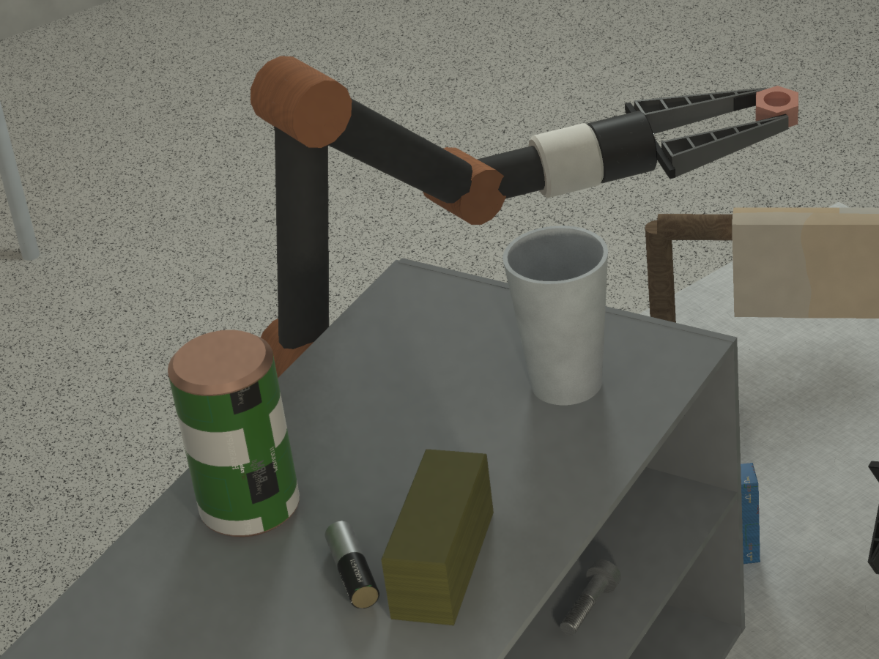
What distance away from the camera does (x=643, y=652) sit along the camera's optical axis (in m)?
1.586

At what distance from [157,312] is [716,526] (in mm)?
1781

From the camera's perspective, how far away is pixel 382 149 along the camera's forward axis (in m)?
1.653

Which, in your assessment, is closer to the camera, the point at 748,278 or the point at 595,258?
the point at 595,258

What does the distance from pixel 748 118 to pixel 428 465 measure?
2.258 metres

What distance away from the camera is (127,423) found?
2.930 m

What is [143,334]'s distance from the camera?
122.34 inches

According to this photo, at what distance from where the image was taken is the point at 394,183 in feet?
11.125

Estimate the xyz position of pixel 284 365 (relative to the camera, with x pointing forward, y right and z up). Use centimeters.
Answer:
(163.9, -12.3, -2.8)

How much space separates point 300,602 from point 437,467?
118mm

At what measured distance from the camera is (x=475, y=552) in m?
1.277

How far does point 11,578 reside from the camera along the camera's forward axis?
105.61 inches

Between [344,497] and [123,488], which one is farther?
[123,488]

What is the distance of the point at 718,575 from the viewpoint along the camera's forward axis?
157.9 centimetres

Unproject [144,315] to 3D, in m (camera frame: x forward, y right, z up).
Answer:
(3.149, -0.449, 0.021)

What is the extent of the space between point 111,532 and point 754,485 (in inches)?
51.86

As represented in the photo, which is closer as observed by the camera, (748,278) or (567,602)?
(567,602)
